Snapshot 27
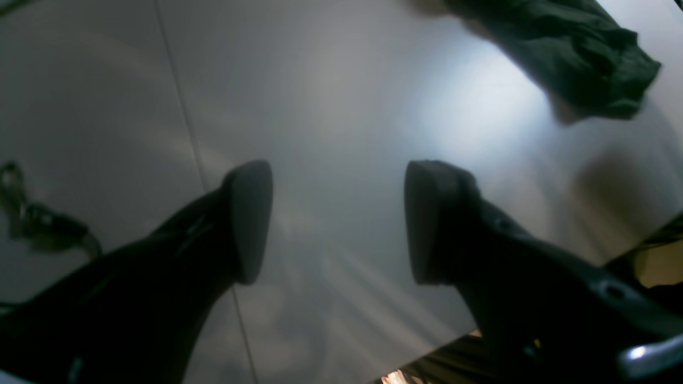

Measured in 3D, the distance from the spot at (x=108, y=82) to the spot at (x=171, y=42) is 55 mm.
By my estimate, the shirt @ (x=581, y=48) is 274 mm from the camera.
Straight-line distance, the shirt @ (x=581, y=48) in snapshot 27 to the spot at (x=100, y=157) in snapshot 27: 411 mm.
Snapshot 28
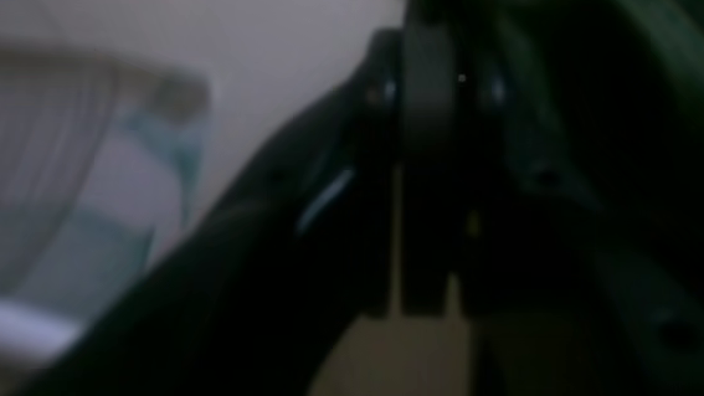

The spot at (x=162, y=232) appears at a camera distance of 233 mm.
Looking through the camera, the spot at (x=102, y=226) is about 237 mm away.
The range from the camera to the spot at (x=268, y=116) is 227 mm.
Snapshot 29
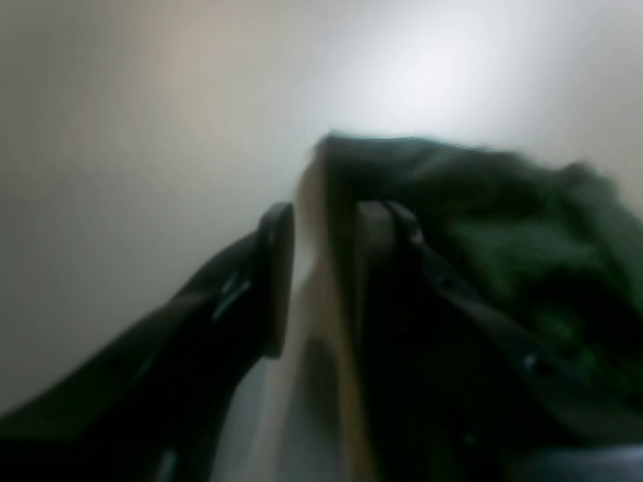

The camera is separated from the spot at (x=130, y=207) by 143 mm.
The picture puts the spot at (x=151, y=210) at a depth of 146 mm.
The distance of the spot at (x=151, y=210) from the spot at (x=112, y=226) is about 15 mm.
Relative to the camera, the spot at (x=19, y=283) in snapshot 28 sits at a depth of 243 mm.
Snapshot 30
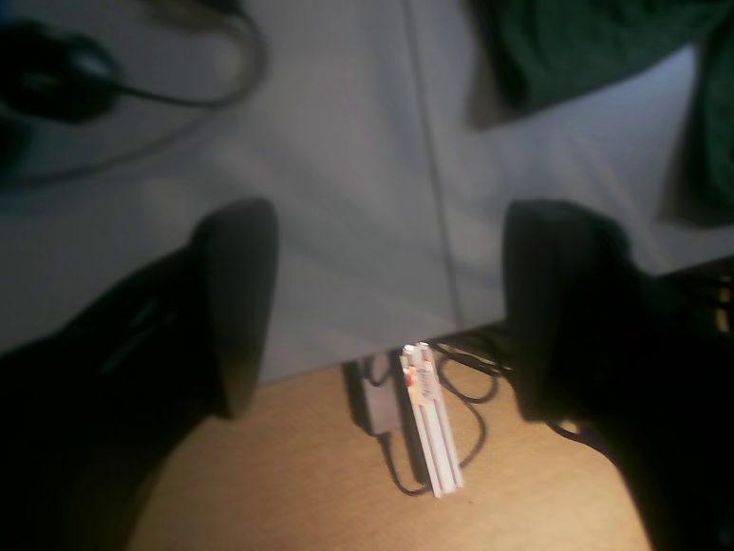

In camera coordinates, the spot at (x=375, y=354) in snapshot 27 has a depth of 171 mm.
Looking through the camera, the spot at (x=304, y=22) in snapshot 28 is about 226 mm away.
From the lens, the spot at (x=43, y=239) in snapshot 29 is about 128 mm away.
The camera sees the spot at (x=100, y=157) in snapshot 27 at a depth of 185 mm.
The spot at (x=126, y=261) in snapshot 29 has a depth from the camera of 137 mm.
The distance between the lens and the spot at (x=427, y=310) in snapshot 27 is 184 mm.
